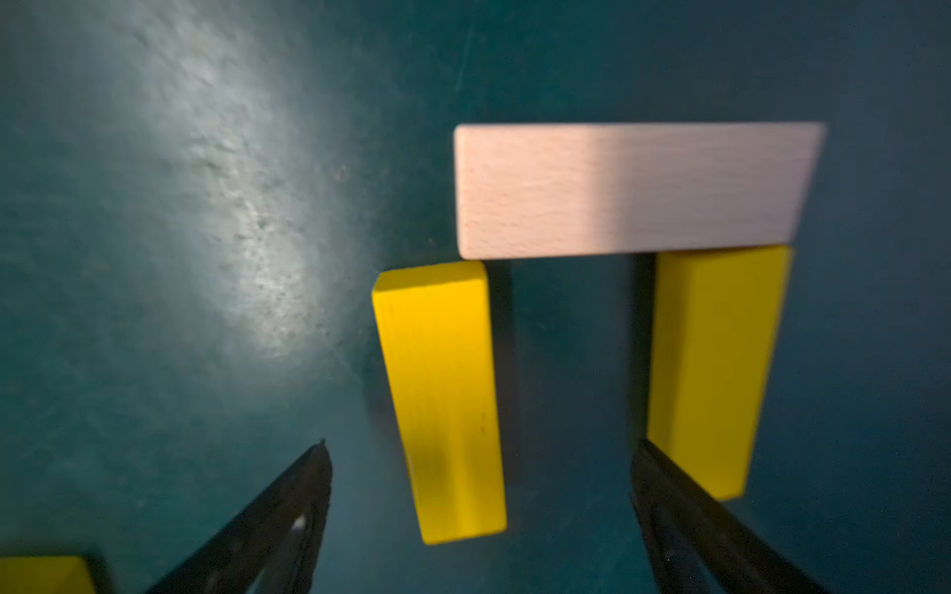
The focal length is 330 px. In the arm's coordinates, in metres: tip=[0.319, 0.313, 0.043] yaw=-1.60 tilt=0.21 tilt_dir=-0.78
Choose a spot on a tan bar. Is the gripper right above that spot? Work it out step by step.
Tan bar: pixel (637, 189)
Going straight down, the gripper lands at: (474, 463)
Gap right in the image ≈ 0.038 m
Gap up in the image ≈ 0.074 m
Image right, in the arm's axes = (cos(yaw), sin(yaw)) = (cos(-1.60), sin(-1.60)) = (-0.029, -1.000)
Image up, in the arm's axes = (-sin(yaw), cos(yaw)) = (1.000, -0.029)
Move = gap right · image right + gap up · image up = 0.038 · (-0.029, -1.000) + 0.074 · (1.000, -0.029) = (0.073, -0.040) m
New position = tip + move = (0.319, 0.313) + (0.073, -0.040) = (0.392, 0.273) m
Distance to move = √(0.073² + (-0.040)²) = 0.083 m
Lined up (within 0.02 m)? 0.083 ≥ 0.02, so no
